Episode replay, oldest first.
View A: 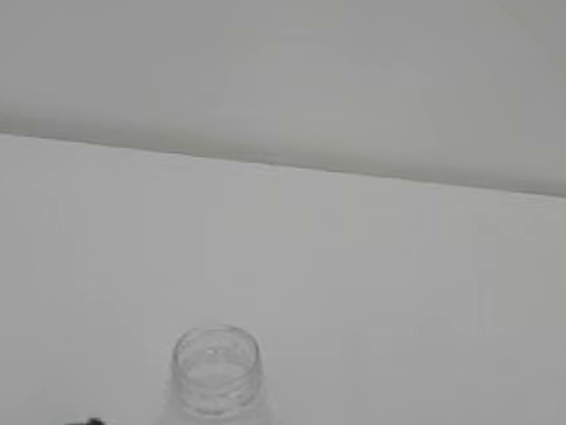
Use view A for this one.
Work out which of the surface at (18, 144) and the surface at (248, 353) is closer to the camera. The surface at (248, 353) is closer.
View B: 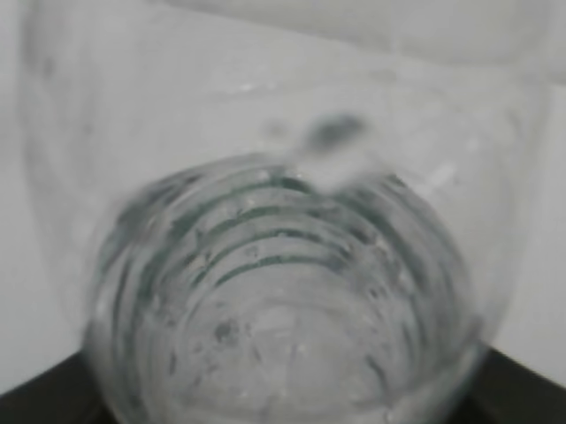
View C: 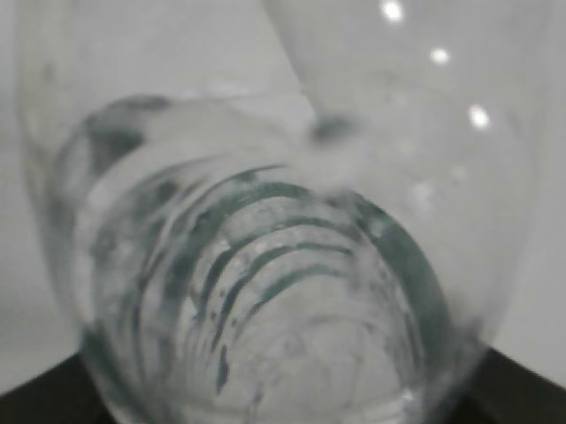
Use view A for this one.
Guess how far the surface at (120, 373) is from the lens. About 51.6 centimetres.
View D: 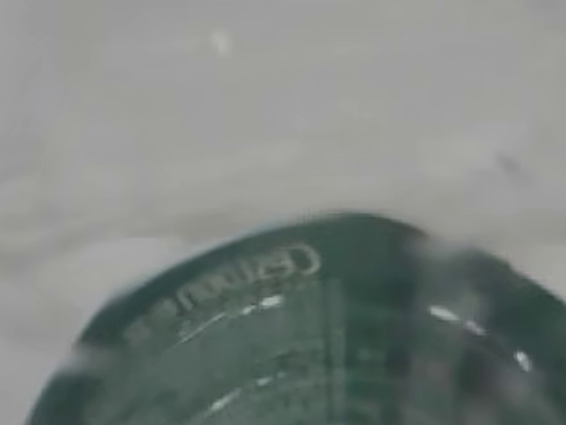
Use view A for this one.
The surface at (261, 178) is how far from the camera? Estimated at 66.5 centimetres.
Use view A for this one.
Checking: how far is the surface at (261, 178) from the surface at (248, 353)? Around 36.7 centimetres, point to point.
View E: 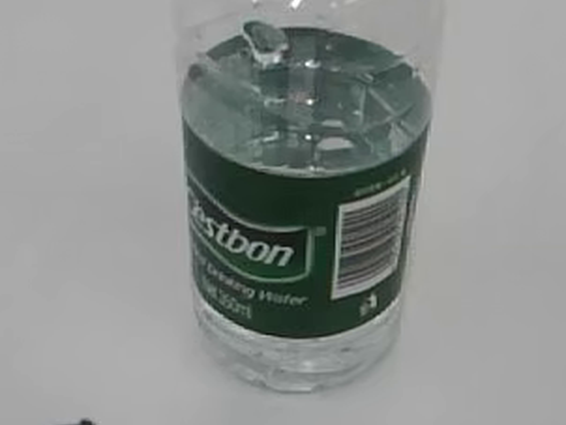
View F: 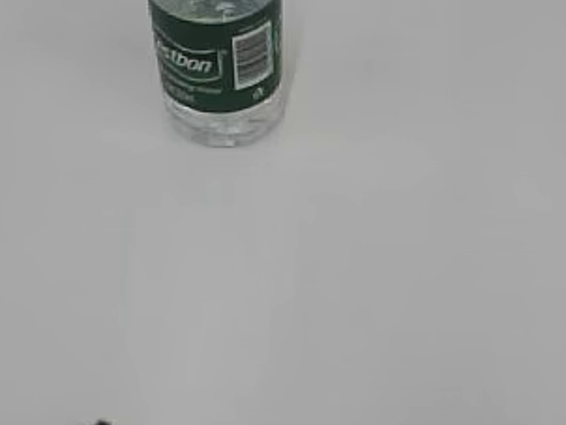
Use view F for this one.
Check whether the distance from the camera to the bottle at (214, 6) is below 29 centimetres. no
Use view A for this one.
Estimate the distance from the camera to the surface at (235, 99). Maybe 66.3 centimetres.
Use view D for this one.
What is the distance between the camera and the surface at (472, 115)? The depth is 41.7 centimetres.
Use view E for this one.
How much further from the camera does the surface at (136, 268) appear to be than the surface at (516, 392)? By about 3.9 centimetres.
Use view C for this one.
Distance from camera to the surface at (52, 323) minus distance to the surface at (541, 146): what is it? Around -17.0 centimetres, I think.
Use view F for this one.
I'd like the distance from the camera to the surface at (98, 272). The depth is 41.2 centimetres.
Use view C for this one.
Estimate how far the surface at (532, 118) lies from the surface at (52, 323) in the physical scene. approx 36.6 centimetres
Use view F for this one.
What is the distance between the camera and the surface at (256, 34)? The camera is 40.8 centimetres from the surface at (256, 34).
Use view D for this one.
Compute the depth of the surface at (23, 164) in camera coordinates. About 41.9 centimetres from the camera.
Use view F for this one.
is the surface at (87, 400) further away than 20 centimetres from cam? yes
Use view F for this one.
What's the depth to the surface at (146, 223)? Roughly 42.9 centimetres.
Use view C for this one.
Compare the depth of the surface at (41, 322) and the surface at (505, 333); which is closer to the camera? The surface at (41, 322) is closest.
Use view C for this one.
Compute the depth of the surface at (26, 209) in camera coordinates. It's about 20.7 centimetres away.
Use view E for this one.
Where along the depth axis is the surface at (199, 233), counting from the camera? I'd say 22.9 centimetres.
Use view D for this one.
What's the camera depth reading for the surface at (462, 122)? 41.8 centimetres or so.
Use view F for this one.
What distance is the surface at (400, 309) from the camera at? I'd say 39.4 centimetres.
